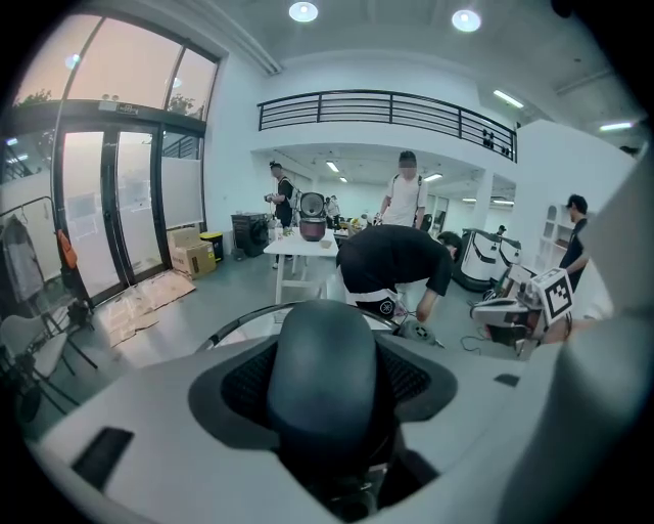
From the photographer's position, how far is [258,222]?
2.82 meters

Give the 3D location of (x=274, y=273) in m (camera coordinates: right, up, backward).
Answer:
(-0.819, -0.196, -2.375)

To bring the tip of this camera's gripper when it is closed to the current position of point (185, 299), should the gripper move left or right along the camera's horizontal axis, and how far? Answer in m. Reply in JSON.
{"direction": "left", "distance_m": 1.731}

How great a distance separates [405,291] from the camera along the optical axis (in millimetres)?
2122

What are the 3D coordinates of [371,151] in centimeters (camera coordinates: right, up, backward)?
(104.5, 251.6, -303.3)

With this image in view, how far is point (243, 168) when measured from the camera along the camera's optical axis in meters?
2.99

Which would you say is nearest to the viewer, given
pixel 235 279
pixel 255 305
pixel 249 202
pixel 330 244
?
pixel 330 244

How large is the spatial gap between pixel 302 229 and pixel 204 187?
8.609 ft

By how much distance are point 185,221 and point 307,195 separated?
249.7 centimetres

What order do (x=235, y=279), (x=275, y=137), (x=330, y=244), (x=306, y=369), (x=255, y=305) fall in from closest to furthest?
(x=306, y=369)
(x=330, y=244)
(x=255, y=305)
(x=235, y=279)
(x=275, y=137)

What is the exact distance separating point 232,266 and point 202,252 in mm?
579

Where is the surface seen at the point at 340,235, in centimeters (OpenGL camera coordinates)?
(29.5, 50.9, -303.2)

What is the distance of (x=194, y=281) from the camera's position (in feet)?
6.02

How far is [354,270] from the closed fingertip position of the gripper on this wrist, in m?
0.59

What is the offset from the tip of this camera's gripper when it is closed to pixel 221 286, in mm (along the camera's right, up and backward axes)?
(-1447, -285, -1762)

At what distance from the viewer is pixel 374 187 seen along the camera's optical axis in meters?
6.24

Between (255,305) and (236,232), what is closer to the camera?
(255,305)

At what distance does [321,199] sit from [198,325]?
5.900 feet

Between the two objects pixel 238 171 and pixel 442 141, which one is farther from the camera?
pixel 238 171

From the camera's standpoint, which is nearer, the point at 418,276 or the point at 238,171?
the point at 418,276

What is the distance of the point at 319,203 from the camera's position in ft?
5.20

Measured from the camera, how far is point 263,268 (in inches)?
98.65

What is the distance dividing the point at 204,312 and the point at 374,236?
180.4 centimetres

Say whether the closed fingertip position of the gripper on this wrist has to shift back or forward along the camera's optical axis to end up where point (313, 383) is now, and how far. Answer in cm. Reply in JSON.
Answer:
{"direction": "back", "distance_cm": 4.2}

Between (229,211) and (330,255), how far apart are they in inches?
117.49

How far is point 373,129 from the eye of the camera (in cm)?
239.3

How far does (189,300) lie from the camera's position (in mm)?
1478
